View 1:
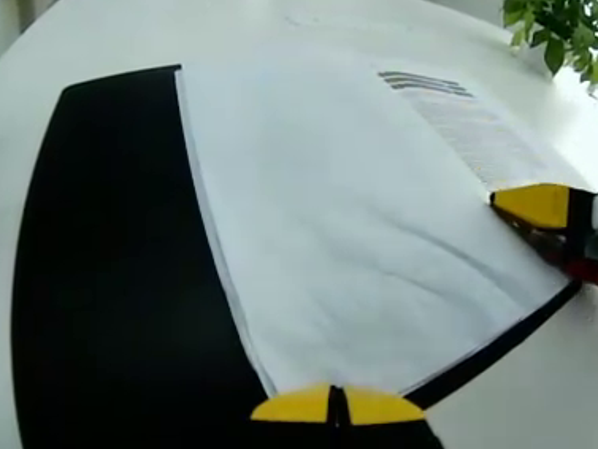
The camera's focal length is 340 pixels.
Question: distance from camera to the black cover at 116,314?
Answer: 13cm.

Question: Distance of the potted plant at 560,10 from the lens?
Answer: 52cm.

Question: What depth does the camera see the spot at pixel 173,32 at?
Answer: 34cm.

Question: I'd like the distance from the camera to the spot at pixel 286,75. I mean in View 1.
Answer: 28cm.

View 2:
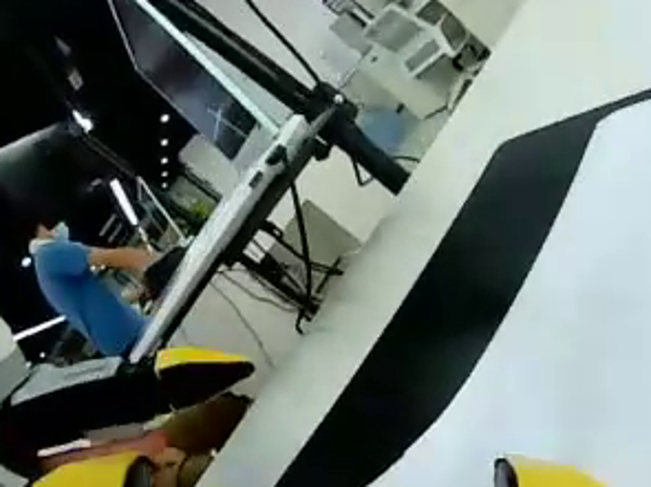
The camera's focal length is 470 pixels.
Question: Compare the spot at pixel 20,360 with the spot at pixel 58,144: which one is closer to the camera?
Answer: The spot at pixel 20,360.

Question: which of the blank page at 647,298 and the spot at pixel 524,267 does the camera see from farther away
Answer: The spot at pixel 524,267.

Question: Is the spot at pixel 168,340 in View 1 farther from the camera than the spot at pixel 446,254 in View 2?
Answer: Nope.

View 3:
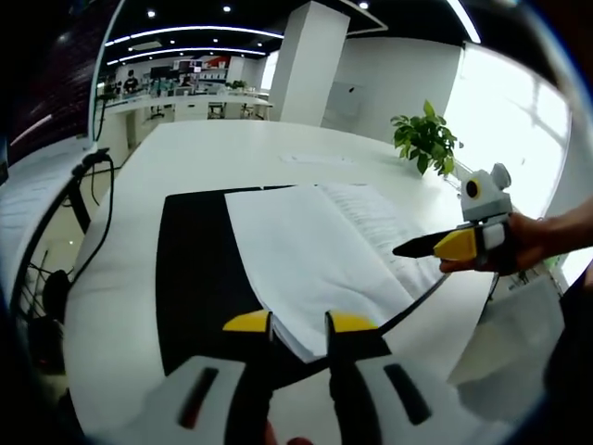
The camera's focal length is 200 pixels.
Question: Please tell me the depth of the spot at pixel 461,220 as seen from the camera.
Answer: 54cm.

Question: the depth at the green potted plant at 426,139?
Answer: 72cm.

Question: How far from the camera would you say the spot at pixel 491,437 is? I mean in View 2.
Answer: 17cm.

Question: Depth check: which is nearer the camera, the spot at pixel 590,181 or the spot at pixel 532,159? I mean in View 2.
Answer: The spot at pixel 590,181.

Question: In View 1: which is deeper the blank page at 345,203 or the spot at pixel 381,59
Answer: The spot at pixel 381,59.

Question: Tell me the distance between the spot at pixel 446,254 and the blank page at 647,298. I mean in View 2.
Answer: 18cm.

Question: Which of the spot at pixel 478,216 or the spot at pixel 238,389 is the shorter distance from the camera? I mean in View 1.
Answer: The spot at pixel 238,389.

